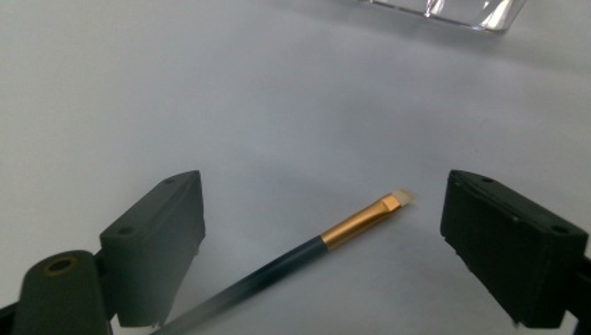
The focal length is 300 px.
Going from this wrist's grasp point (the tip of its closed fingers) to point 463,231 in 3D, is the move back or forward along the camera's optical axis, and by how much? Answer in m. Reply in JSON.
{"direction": "back", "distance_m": 0.028}

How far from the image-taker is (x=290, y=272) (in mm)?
122

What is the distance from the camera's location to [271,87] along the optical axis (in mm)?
166

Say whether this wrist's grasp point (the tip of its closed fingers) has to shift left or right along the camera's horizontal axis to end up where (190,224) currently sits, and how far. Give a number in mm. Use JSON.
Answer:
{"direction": "left", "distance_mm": 39}

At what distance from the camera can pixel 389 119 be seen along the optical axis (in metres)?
0.15

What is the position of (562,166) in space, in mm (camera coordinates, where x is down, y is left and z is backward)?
(0, -113, -128)

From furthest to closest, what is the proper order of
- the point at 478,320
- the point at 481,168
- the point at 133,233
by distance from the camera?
the point at 481,168
the point at 478,320
the point at 133,233

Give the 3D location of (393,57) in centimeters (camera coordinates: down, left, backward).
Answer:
(-5.9, -5.3, -16.4)

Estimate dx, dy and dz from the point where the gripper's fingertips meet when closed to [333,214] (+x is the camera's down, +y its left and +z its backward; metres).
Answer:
(0.014, -0.008, -0.019)

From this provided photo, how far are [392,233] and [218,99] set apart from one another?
11.3cm

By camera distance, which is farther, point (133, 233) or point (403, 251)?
point (403, 251)

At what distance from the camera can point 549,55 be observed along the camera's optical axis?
15.2 cm

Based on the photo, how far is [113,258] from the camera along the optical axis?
2.39 inches

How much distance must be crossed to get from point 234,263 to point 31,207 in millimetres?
113

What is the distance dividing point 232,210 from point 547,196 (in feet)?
0.44

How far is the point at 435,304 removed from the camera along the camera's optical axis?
0.368ft

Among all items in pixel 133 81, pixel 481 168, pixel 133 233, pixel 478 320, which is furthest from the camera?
pixel 133 81

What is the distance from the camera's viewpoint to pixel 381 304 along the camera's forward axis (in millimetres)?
115

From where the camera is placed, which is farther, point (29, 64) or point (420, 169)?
point (29, 64)

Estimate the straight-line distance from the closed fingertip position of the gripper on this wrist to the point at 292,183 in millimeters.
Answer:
30

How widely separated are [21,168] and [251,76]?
0.443 ft

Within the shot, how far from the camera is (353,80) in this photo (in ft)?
0.53

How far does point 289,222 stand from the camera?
5.22 inches

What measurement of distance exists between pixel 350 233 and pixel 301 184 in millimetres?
32

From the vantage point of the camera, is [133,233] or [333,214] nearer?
[133,233]

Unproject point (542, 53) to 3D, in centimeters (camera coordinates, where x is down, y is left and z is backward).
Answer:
(-5.7, -12.6, -15.3)

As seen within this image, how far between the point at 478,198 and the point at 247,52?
14.8 cm
